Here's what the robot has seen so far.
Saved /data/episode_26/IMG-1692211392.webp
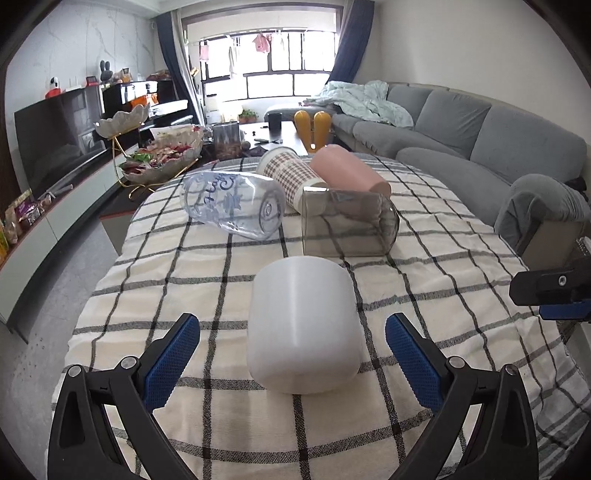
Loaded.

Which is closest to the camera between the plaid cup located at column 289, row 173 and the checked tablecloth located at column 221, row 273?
the checked tablecloth
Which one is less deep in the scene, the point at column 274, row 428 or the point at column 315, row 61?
the point at column 274, row 428
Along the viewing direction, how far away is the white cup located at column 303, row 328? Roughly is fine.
10cm
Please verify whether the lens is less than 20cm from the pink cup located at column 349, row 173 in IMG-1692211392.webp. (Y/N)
N
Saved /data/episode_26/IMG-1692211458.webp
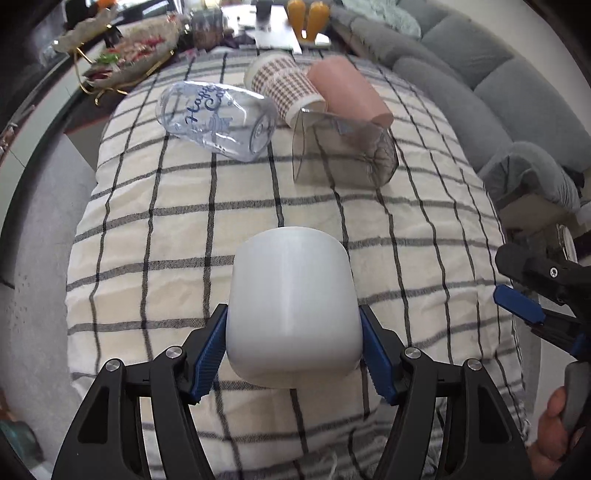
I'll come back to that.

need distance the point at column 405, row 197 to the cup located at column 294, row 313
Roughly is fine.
21cm
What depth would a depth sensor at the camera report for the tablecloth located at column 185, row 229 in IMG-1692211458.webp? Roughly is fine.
18cm
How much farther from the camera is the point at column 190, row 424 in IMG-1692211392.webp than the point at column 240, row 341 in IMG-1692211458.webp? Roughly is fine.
2cm
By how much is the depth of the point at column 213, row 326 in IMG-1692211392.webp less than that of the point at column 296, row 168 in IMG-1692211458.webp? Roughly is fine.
5cm
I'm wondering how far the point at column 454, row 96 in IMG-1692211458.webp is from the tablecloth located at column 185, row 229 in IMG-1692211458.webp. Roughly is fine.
97cm
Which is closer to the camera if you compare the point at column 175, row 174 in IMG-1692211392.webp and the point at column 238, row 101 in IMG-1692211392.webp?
the point at column 175, row 174 in IMG-1692211392.webp
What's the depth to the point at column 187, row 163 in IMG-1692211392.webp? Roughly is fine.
53cm
